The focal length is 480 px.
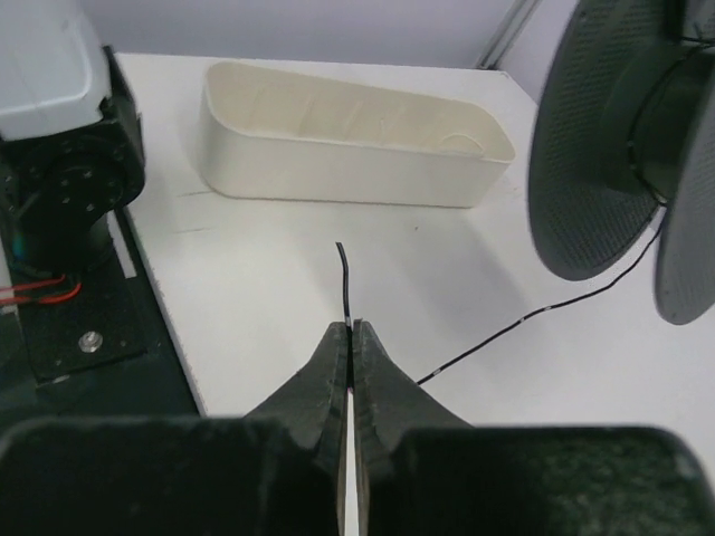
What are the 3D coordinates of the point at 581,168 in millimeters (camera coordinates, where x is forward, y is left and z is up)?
(253, -117, 53)

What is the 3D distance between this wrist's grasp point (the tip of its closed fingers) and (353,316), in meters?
0.27

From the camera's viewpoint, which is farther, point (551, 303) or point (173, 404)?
point (551, 303)

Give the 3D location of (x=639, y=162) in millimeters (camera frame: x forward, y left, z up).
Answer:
(248, -145, 55)

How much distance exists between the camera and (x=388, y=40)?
764 mm

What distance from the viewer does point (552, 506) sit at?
0.03 m

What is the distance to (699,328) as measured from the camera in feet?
2.03

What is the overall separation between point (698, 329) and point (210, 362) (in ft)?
2.00

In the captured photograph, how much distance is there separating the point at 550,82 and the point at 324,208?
0.30m

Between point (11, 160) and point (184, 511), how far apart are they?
0.929ft

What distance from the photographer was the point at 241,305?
386 mm

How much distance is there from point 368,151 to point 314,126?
0.321 ft

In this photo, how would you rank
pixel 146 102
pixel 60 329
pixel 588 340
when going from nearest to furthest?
pixel 60 329
pixel 146 102
pixel 588 340

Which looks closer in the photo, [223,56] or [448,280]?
[448,280]

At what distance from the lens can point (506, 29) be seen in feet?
2.83

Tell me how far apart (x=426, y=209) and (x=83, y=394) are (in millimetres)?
382

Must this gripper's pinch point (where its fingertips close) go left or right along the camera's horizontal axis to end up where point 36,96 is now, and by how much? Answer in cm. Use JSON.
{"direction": "left", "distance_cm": 14.6}

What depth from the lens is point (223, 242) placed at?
41.6cm

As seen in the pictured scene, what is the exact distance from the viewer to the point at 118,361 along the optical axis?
0.32m

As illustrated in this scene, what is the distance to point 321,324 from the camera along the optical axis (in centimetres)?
40.4

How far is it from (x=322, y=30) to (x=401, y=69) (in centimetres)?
13.0

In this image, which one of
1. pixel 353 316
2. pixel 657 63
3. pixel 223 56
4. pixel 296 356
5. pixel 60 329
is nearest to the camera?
pixel 657 63

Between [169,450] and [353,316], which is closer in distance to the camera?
[169,450]

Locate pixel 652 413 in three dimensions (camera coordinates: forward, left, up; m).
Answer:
(0.493, -0.304, -0.150)

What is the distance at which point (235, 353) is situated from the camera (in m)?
0.36

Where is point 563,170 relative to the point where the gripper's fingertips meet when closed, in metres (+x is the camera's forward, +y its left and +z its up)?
(0.095, -0.109, 0.067)

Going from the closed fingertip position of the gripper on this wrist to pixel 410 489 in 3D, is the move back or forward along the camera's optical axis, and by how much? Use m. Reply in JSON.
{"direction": "back", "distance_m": 0.117}
